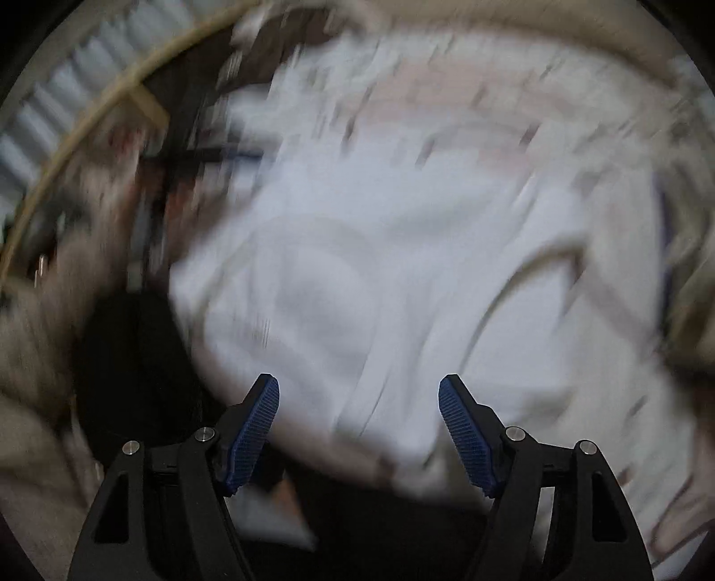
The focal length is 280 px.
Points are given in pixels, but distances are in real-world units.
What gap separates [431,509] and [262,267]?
0.769 ft

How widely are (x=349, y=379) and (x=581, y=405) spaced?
0.147 meters

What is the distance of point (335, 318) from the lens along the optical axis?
7.62 inches

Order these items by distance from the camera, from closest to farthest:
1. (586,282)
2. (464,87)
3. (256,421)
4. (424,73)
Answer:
(256,421)
(586,282)
(464,87)
(424,73)

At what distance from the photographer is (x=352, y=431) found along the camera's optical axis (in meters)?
0.158

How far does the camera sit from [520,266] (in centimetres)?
16.6

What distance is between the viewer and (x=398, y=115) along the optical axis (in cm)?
28.3

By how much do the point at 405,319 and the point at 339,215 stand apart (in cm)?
11.9

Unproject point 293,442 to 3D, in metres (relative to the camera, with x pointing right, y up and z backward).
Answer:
(-0.047, -0.095, -0.173)

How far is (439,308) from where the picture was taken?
0.170 meters

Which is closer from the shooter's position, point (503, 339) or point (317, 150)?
point (503, 339)

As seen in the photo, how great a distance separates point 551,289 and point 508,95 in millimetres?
307

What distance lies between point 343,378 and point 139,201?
282 mm

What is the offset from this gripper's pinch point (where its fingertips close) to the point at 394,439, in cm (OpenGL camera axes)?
(1.9, -4.1, -1.8)

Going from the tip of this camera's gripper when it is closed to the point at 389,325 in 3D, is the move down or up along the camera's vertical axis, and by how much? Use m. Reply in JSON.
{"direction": "up", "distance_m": 0.025}

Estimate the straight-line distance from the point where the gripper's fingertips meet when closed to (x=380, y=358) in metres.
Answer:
0.042

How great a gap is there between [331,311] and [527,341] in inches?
5.25

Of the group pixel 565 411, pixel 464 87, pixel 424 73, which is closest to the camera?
pixel 565 411

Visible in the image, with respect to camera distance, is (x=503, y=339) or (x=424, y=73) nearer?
(x=503, y=339)

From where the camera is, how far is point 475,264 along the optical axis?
177 mm

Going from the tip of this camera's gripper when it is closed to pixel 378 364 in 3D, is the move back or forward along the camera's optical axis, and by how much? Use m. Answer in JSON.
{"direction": "forward", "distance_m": 0.039}

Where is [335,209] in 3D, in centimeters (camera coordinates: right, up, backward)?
(-2.3, 8.9, -24.1)

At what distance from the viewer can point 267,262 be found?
0.791ft

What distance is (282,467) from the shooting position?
16.9 cm

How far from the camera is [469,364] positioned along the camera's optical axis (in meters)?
0.147

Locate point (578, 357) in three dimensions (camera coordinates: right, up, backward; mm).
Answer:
(131, -31, -125)

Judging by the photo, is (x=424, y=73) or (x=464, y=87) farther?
(x=424, y=73)
